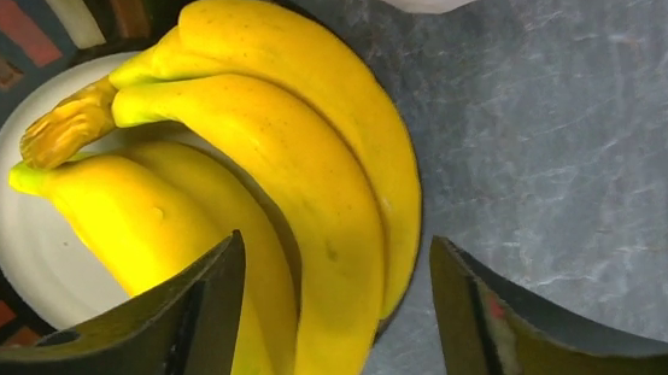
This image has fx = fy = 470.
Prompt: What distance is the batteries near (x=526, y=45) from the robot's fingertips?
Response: No batteries in this image

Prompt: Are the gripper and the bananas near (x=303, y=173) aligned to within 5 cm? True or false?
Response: True

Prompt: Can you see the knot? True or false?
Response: False

